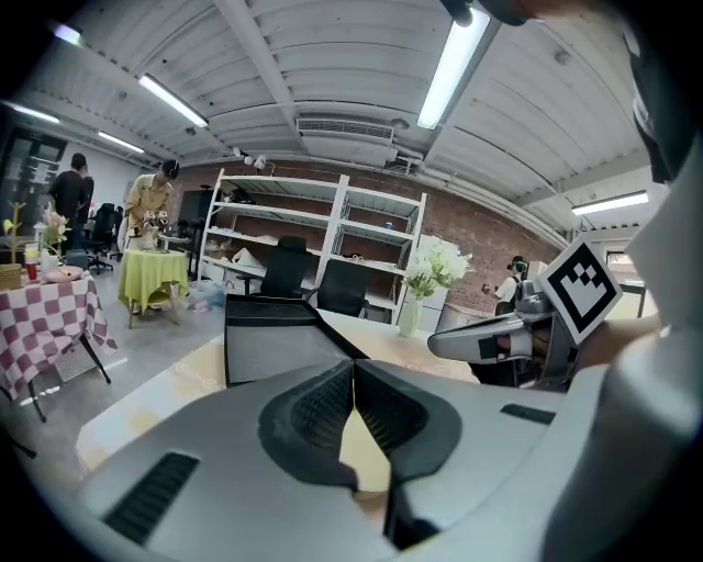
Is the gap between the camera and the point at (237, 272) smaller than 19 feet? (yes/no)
Yes
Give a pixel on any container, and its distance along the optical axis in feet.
(288, 343), 1.0 feet
